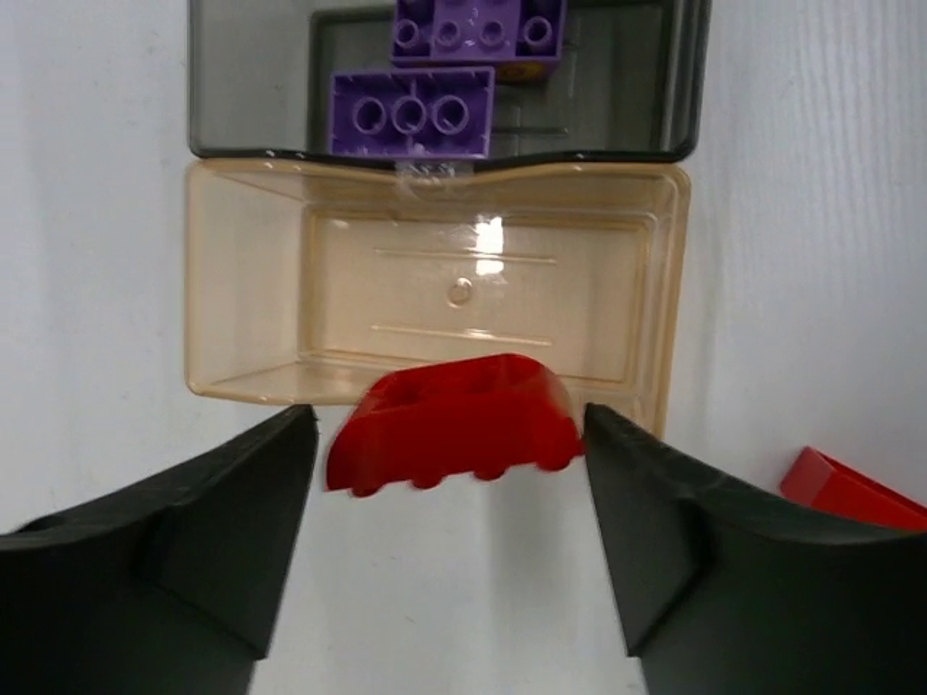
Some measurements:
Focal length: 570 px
**Question:** Assume the amber bin at pixel 333,275 stays where it is. Does the gripper need to move right to align with it?
**Answer:** no

**Question:** From where the camera sits, is the amber bin at pixel 333,275 closer or farther than the curved red lego at pixel 481,416?
**Answer:** farther

**Question:** Which side of the image would the curved red lego at pixel 481,416 move toward on its way to the amber bin at pixel 333,275, the left or the right?
**Answer:** left

**Question:** Please state whether the amber bin at pixel 333,275 is down or up from the curved red lego at pixel 481,416 in the image frame.
**Answer:** up

